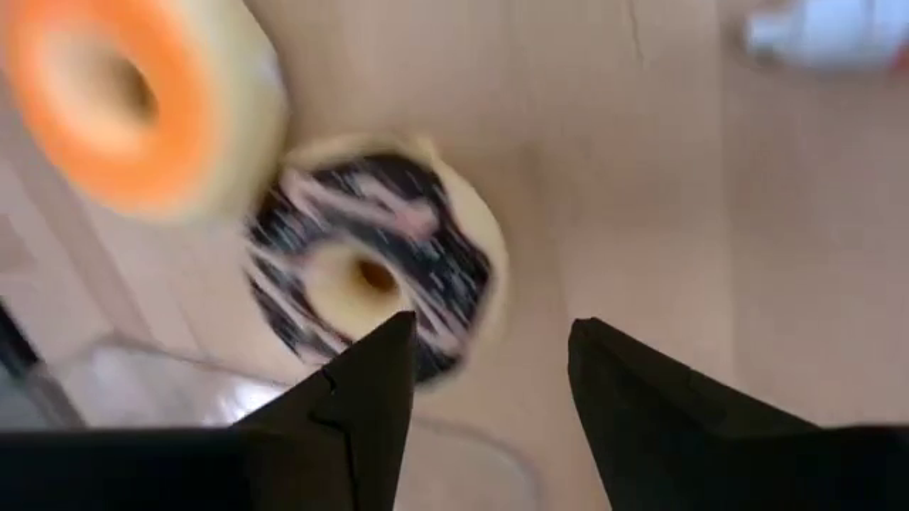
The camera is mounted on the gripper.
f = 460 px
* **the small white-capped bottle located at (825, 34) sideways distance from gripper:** Right: 6.9 cm
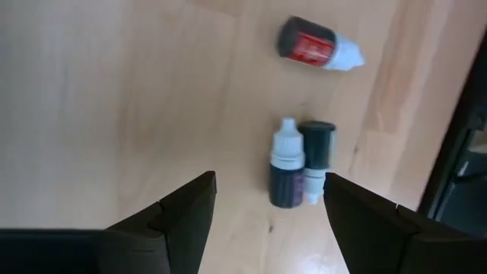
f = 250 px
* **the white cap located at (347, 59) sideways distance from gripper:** Right: 4.1 cm
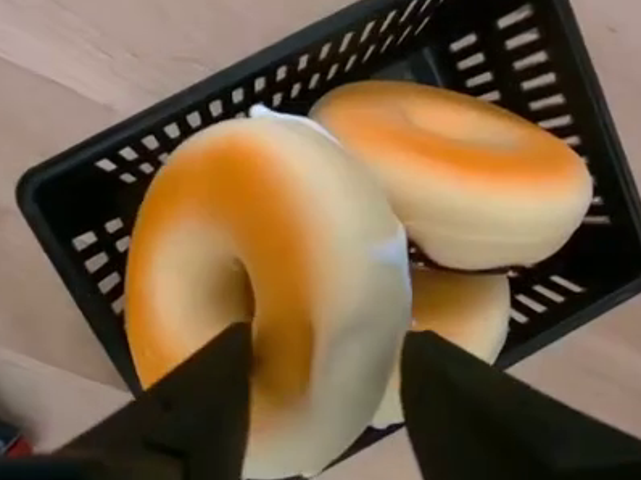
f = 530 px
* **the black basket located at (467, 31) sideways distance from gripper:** Right: 5.3 cm
